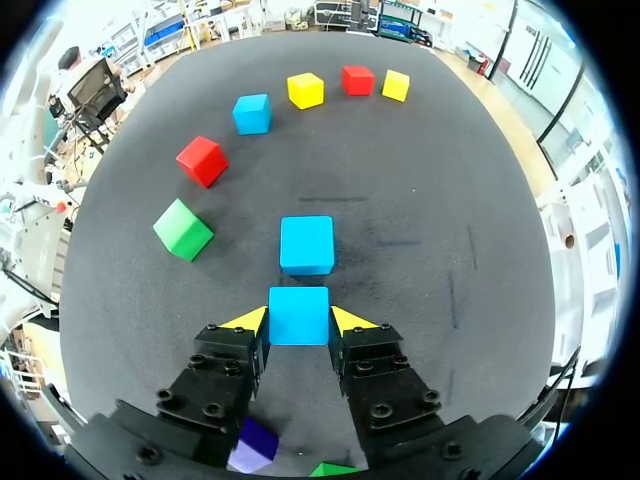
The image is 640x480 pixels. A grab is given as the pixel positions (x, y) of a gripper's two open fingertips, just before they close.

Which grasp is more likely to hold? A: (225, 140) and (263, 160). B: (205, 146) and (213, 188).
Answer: B

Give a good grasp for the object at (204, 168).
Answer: [[182, 193], [234, 147]]

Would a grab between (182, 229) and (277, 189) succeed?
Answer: No

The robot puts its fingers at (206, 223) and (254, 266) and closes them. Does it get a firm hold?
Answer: No

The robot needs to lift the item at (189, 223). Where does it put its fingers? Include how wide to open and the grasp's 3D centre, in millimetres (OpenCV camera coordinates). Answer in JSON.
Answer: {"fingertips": [[165, 258], [214, 208]], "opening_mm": 58, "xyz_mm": [-92, 1, 147]}

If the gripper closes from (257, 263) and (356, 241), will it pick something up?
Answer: Yes

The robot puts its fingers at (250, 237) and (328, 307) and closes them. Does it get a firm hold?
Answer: No

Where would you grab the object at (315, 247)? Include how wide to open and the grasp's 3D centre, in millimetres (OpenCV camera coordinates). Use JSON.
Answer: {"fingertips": [[270, 252], [345, 251]], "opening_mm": 51, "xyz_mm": [1, 13, 140]}

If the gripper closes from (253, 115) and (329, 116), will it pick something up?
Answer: No

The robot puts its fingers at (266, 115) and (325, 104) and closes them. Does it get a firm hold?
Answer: No

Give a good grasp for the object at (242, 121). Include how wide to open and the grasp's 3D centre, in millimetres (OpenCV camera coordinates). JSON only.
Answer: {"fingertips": [[231, 123], [280, 117]], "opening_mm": 53, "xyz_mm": [-52, -116, 191]}

